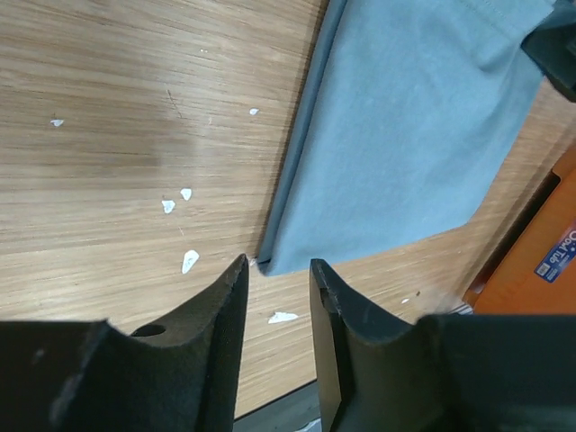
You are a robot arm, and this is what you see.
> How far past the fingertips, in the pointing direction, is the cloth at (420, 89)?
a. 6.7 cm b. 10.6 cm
b. 10.6 cm
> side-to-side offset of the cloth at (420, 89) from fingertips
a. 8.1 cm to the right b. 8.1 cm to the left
a. 8.1 cm to the right
